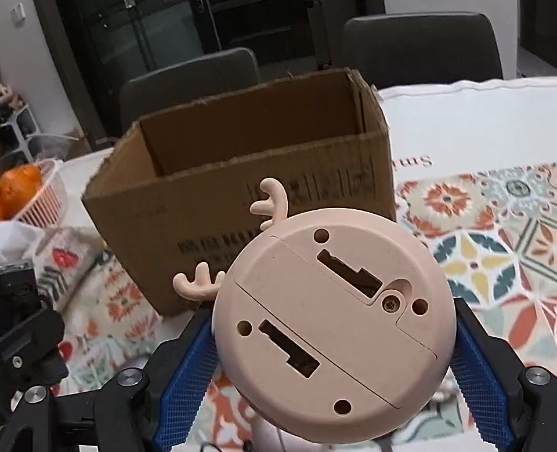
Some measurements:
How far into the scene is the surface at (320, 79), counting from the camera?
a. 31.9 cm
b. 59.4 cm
a
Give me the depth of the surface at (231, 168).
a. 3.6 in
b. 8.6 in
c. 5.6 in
b
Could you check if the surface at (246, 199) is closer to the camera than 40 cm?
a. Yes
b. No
a
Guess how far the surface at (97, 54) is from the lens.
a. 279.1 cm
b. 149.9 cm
b
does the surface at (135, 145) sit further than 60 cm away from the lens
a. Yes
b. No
b
